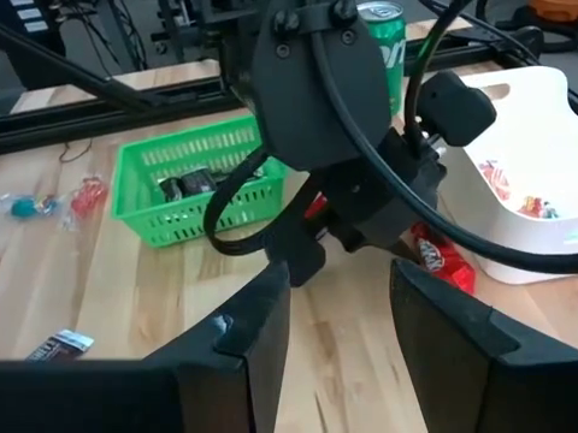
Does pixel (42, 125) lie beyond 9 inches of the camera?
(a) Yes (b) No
(a) Yes
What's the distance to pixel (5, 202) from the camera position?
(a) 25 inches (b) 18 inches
(b) 18 inches
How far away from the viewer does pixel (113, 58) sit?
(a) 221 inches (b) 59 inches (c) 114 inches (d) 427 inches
(b) 59 inches
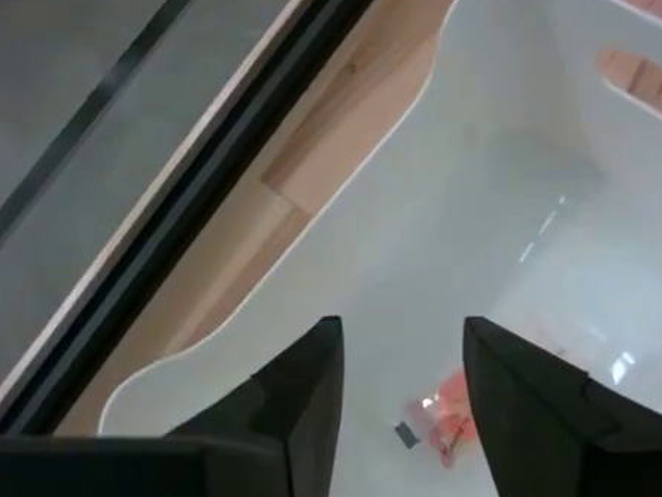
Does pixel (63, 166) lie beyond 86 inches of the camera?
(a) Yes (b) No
(b) No
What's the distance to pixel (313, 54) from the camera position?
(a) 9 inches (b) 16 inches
(a) 9 inches
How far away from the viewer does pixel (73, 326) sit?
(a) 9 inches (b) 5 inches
(a) 9 inches
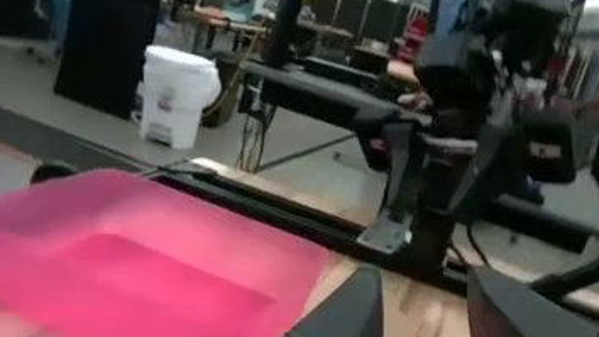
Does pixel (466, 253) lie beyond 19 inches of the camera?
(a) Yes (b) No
(a) Yes
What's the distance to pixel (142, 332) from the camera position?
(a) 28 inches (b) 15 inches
(b) 15 inches
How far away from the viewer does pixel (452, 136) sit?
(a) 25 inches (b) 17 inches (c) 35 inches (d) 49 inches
(b) 17 inches
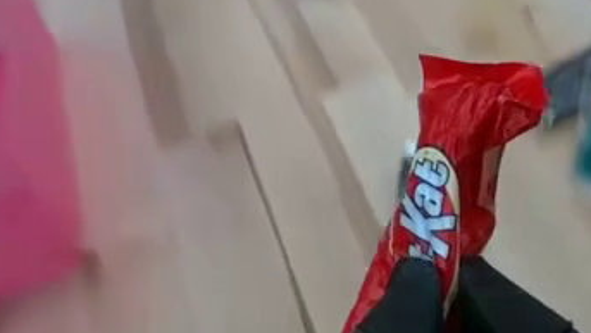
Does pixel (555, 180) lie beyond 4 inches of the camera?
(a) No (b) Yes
(b) Yes
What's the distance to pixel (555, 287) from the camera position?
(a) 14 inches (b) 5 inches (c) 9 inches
(c) 9 inches
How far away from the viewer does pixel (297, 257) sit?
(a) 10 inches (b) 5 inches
(a) 10 inches
